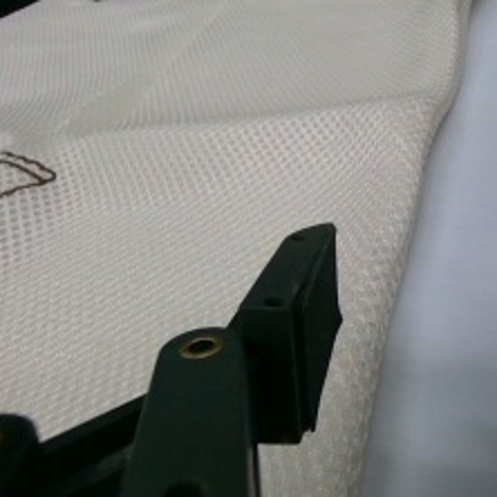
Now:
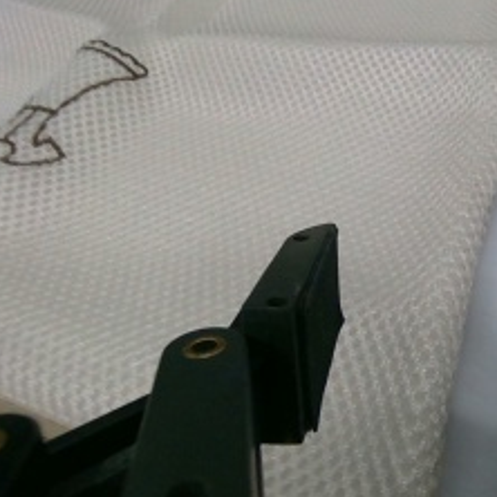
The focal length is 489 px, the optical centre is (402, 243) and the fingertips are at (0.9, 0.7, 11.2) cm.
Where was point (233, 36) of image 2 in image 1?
[141, 128]
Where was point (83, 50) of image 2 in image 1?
out of view
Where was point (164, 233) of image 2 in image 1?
[61, 339]
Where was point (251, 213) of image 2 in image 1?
[155, 304]
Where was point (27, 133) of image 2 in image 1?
out of view
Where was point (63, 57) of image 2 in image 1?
out of view
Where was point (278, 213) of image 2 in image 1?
[182, 300]
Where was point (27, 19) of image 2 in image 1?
out of view
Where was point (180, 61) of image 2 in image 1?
[88, 160]
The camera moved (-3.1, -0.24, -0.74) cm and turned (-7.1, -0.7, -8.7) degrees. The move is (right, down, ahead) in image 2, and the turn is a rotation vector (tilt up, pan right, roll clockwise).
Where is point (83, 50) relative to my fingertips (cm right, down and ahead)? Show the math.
In image 1: out of view, so can't triangulate
Estimated depth ~ 22.6 cm
Right of the camera ~ -14.9 cm
Down from the camera ~ -9.0 cm
Offset = (right, down, depth) - fingertips = (-14.9, -9.0, 22.6) - (0.9, 0.7, 11.2) = (-15.8, -9.7, 11.4) cm
Is that point where the fingertips would close? no
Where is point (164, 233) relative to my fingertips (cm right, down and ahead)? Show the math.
In image 1: (61, 339)
Lens distortion: small
Corrected for the turn = (61, 339) rotated by (7.1, 0.7, 8.7) degrees = (67, 226)
Disparity in x = 67 - 164 = -97 px
Pixels from centre = 67 - 402 = -335 px
Depth = (focal length * move right - pixels from centre * move ahead) / disparity = (489 * (-3.1) - (-335) * (-0.74)) / (-97) = (-1515.9 - 247.9) / (-97) = -1763.8 / (-97) = 18.2 cm
Right of the camera = (x - centre x) * depth / focal length = (164 - 402) * 18.2 / 489 = -8.9 cm
Down from the camera = (y - centre y) * depth / focal length = (233 - 243) * 18.2 / 489 = -0.4 cm
Offset = (right, down, depth) - fingertips = (-8.9, -0.4, 18.2) - (0.9, 0.7, 11.2) = (-9.8, -1.1, 7.0) cm
Is that point where the fingertips would close? no
